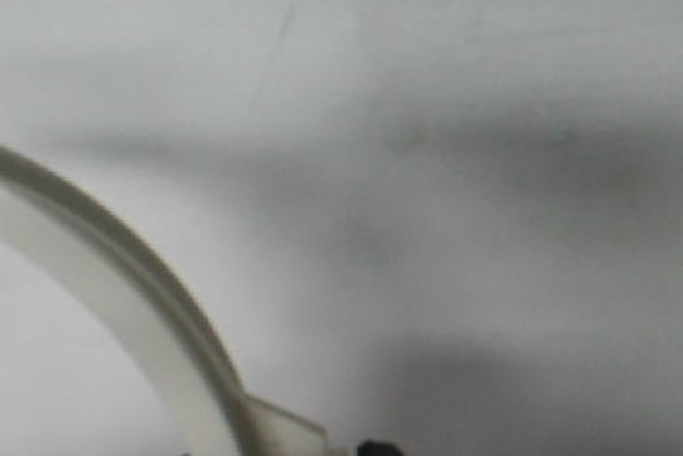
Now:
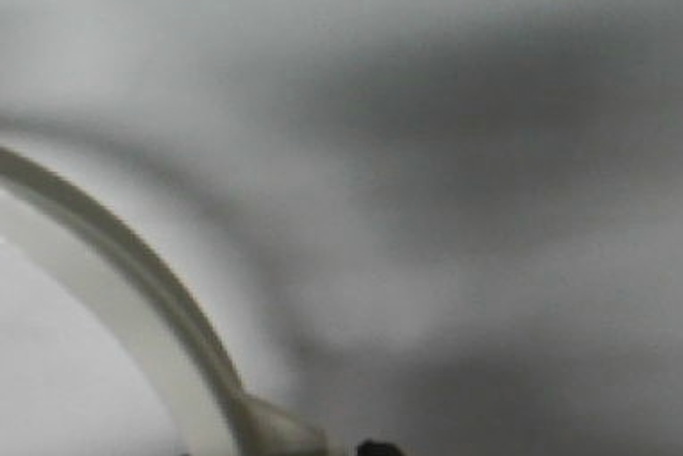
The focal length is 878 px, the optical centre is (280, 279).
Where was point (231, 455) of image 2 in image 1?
moved
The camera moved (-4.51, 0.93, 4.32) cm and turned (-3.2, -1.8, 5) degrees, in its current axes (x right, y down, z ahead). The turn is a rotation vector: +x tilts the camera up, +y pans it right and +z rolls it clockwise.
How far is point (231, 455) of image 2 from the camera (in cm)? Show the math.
Match in image 1: it moved, so can't triangulate
Depth ≈ 10.5 cm
